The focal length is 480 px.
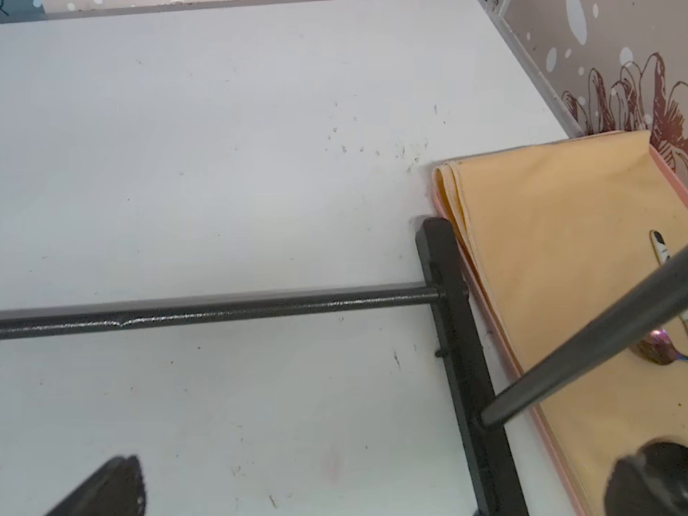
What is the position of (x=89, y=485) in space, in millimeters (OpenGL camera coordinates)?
(-44, -36, -90)

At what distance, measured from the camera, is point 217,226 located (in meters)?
0.409

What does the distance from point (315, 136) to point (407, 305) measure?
184 mm

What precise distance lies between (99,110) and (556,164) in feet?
1.451

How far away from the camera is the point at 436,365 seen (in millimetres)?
374

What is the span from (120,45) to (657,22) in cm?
55.3

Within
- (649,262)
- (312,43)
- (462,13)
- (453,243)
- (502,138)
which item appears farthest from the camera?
(462,13)

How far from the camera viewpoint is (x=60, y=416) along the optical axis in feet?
1.097

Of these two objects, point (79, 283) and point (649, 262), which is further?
point (649, 262)

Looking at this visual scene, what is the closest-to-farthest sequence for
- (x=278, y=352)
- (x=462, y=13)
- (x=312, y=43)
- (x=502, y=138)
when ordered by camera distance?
1. (x=278, y=352)
2. (x=502, y=138)
3. (x=312, y=43)
4. (x=462, y=13)

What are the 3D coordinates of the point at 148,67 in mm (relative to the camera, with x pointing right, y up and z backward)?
(-198, 184, -483)

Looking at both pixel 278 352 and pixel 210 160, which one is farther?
pixel 210 160

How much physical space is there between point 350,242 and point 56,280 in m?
0.226

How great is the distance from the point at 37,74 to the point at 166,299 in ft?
0.870

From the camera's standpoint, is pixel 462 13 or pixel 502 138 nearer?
pixel 502 138

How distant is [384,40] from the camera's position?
545mm

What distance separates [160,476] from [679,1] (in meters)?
0.573

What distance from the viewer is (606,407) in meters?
0.364

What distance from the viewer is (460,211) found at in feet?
1.356

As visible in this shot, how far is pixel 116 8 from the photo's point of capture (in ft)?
1.815

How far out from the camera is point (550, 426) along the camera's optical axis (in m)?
0.340

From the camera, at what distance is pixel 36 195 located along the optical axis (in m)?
0.404

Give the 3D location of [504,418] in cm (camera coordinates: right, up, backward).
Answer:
(10.1, -9.1, -30.3)
